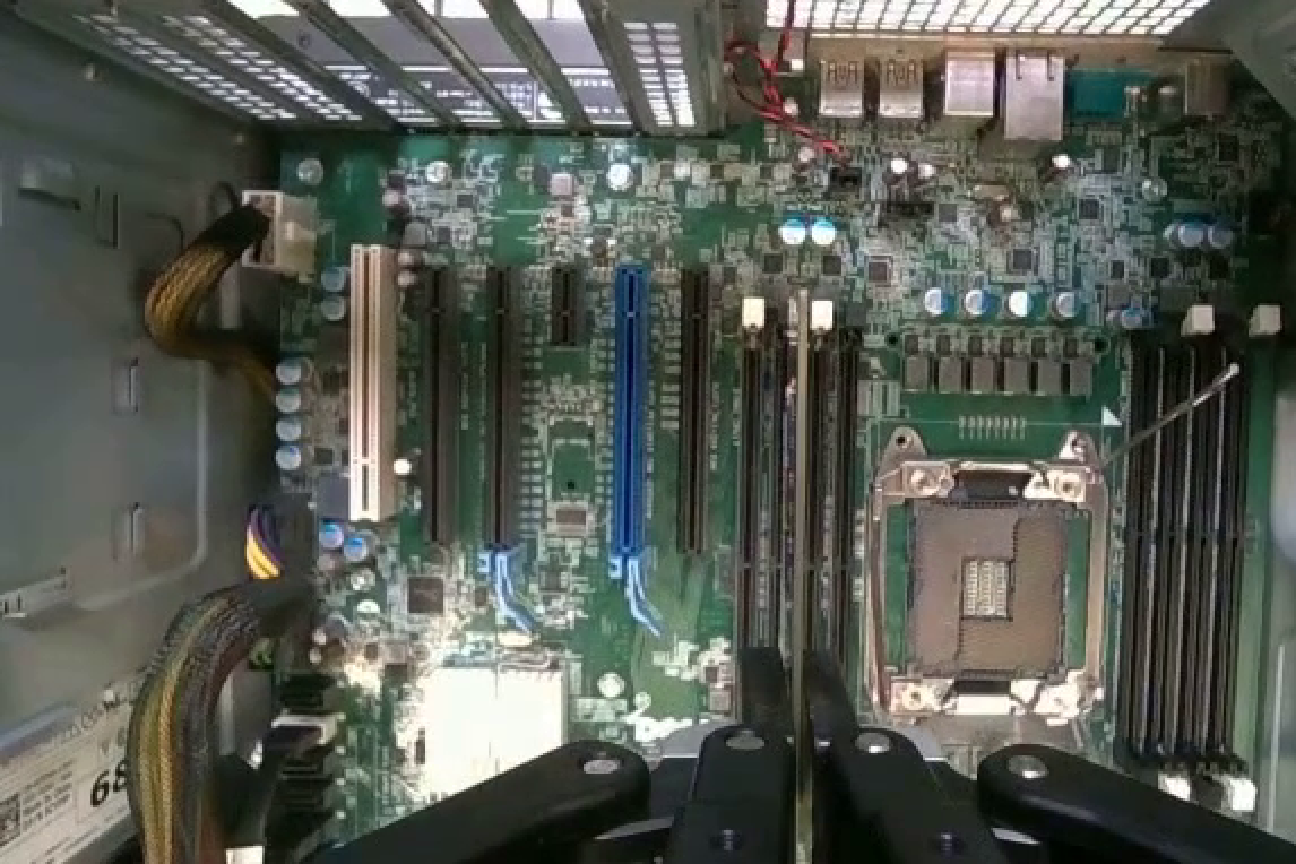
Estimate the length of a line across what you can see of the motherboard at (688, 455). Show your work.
Actual span ≈ 32.3 cm
Opposite edges: (281, 490), (1271, 406)
Span in the image = √((1271 - 281)² + (490 - 406)²) = 994 px
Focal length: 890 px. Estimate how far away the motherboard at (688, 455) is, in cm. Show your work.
Depth = focal length × actual span / span in the image = 890 × 32.3 / 994 = 28.9 cm
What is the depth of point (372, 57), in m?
0.218
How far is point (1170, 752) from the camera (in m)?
0.285
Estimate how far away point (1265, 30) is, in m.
0.217
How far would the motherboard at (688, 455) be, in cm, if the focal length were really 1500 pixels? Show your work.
Depth = focal length × actual span / span in the image = 1500 × 32.3 / 994 = 48.7 cm
